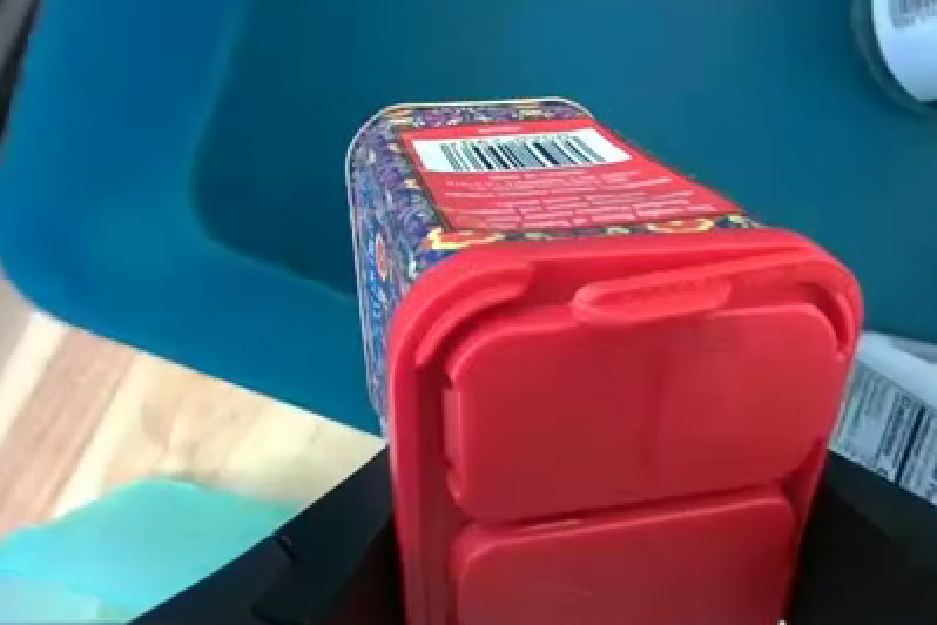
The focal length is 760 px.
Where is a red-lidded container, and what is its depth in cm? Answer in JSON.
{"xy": [614, 330], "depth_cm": 6.2}
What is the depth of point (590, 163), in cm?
8.9
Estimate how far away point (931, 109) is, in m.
0.202
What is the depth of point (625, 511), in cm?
7.3
